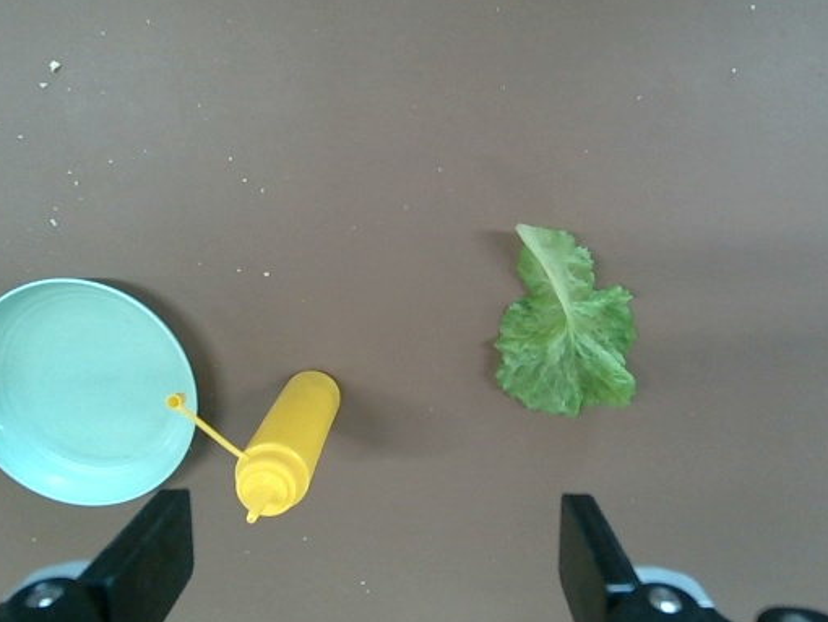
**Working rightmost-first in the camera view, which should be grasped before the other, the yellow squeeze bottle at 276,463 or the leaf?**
the leaf

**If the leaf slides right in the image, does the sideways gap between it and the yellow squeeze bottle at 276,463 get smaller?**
no

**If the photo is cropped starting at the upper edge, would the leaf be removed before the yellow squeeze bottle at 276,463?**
yes

